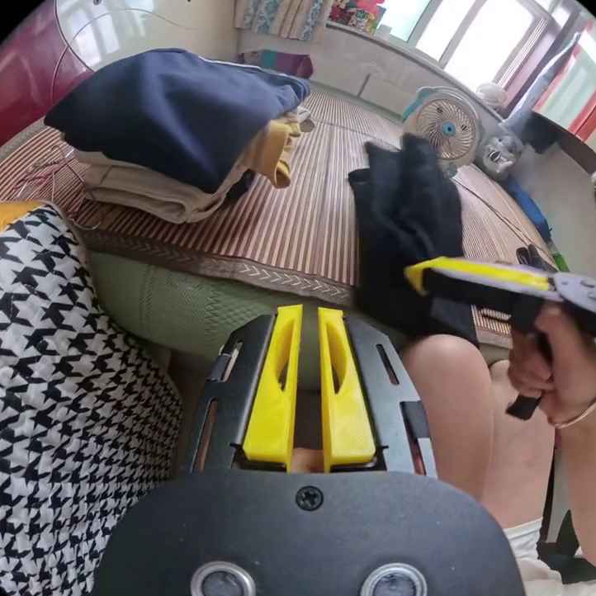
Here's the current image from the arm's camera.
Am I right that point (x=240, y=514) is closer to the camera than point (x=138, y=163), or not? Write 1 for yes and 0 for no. 1
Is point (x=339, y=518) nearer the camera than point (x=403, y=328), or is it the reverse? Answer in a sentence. Out of point (x=339, y=518) and point (x=403, y=328), closest to the camera is point (x=339, y=518).
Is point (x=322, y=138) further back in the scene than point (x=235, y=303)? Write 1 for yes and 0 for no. 1
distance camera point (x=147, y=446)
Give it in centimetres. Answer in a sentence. The depth of point (x=147, y=446) is 36.5 cm.
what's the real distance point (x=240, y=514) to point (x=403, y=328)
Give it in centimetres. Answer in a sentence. The distance separating point (x=240, y=514) and point (x=403, y=328) is roughly 31.1 cm.
